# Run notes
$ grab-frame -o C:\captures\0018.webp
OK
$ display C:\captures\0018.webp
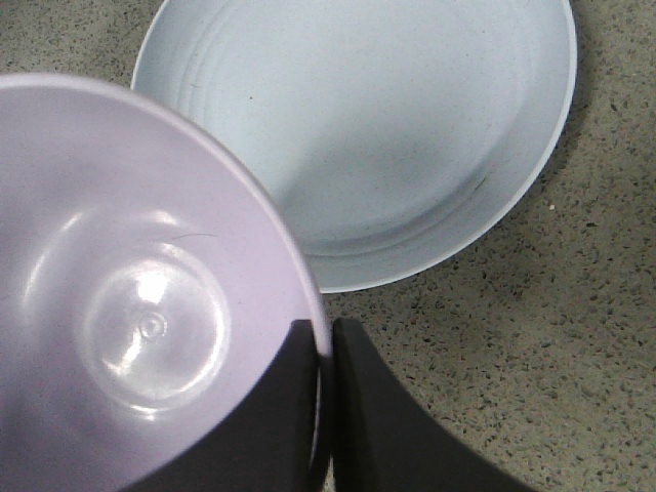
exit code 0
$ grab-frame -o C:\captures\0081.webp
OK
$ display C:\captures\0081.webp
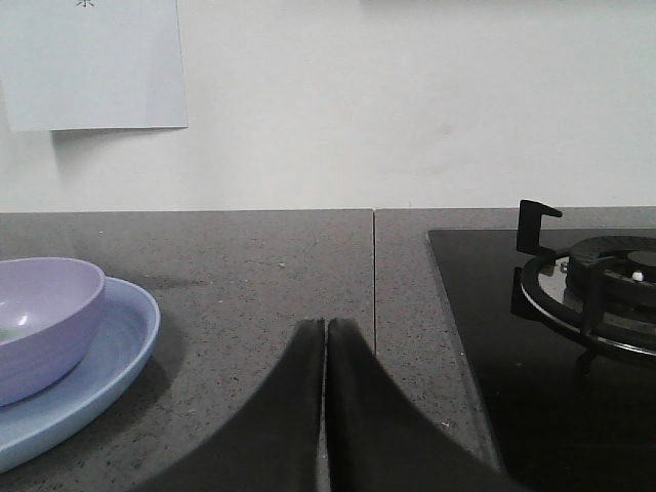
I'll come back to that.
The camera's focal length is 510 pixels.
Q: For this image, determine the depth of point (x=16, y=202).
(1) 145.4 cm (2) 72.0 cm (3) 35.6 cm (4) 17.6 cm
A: 2
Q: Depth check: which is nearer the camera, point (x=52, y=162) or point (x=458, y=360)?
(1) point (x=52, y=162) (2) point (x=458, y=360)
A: 2
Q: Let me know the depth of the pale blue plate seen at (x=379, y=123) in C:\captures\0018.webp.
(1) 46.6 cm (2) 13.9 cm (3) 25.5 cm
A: 3
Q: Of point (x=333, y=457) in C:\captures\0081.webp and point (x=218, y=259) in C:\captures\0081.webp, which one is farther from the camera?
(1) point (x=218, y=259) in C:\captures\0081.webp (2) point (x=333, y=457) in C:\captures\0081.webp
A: 1
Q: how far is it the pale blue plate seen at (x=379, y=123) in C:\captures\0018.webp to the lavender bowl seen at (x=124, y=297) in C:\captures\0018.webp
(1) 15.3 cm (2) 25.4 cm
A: 1
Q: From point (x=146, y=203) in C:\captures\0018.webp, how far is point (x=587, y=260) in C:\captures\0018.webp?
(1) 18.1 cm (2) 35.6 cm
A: 1
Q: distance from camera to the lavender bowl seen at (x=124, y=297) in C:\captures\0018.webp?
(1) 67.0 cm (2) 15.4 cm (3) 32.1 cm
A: 2
